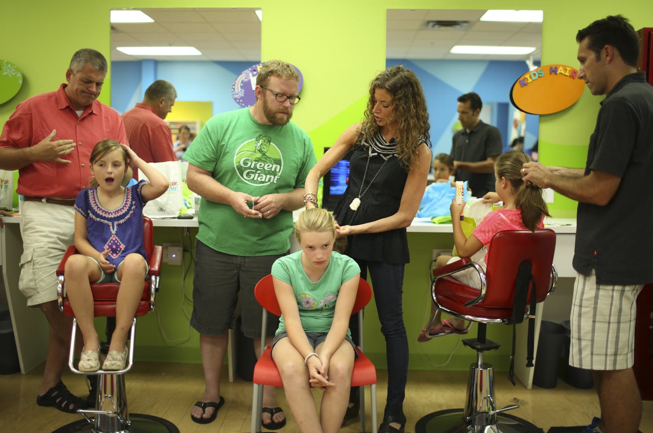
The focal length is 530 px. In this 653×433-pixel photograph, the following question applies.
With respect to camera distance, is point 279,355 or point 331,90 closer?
point 279,355

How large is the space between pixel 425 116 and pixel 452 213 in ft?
1.49

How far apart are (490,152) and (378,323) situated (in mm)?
1368

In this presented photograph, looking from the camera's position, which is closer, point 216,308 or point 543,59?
point 216,308

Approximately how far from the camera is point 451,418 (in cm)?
265

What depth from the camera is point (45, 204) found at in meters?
2.60

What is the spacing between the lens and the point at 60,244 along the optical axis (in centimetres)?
260

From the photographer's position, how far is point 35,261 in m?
2.56

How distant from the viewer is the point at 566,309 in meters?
3.55

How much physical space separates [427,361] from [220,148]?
6.34 ft

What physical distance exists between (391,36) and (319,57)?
0.48m

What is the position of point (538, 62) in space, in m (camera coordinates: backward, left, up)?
(-3.45, -1.37, 1.00)

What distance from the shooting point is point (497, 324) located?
11.2ft

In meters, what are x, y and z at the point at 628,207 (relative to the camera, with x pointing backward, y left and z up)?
(-2.02, -1.15, 0.03)

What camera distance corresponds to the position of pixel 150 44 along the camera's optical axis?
3430mm

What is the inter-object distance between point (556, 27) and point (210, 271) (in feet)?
8.75

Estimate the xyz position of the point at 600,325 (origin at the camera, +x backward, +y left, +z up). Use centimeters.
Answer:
(-209, -108, -43)

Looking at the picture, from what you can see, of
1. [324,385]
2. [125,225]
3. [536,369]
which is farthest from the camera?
[536,369]

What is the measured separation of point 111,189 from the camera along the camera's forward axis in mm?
2422

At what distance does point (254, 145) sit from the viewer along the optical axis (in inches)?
98.0

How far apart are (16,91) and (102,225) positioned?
174cm

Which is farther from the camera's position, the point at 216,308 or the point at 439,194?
the point at 439,194

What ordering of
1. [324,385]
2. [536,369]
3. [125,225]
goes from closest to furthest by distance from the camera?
[324,385], [125,225], [536,369]
